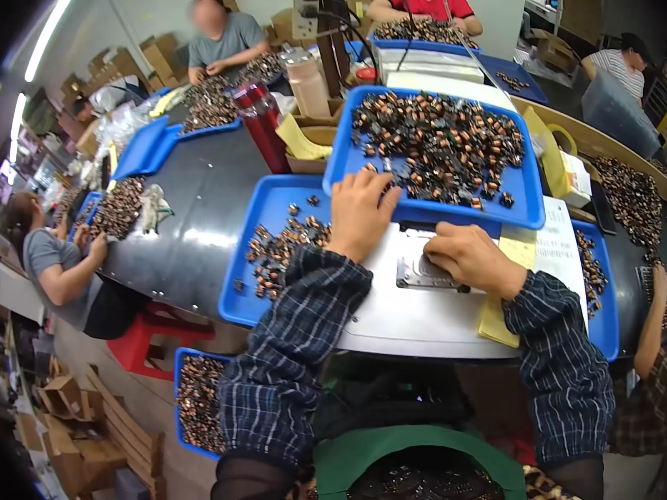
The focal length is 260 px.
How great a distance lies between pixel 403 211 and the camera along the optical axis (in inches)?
13.14

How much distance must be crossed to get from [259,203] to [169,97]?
122.5 centimetres

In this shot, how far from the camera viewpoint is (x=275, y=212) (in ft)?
1.764

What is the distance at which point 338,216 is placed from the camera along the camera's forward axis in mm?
302

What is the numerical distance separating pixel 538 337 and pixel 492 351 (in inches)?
2.54

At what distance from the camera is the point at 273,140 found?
1.615 feet

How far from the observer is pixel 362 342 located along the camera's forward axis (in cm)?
27.9

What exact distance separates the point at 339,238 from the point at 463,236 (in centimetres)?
13.8

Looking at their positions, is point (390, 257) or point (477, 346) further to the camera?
point (390, 257)

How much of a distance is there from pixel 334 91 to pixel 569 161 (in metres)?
0.612

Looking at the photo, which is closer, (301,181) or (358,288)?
(358,288)

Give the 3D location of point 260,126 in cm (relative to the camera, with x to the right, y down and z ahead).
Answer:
(-15.0, -24.8, 46.0)

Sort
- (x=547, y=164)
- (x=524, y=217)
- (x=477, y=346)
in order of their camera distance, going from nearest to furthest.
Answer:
(x=477, y=346)
(x=524, y=217)
(x=547, y=164)

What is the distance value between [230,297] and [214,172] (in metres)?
0.413

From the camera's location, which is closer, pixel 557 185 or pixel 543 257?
pixel 543 257

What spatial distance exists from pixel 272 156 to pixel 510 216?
487 millimetres

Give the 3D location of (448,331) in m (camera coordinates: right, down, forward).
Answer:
(0.132, 0.095, 0.263)

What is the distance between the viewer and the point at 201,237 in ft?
1.885

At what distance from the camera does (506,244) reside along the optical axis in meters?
0.293

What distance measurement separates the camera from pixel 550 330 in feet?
0.609

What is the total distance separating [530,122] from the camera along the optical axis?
1.533 ft

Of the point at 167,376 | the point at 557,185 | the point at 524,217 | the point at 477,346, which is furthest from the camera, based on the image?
the point at 167,376

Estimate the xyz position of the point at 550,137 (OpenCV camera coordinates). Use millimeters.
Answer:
(526, -286, 409)
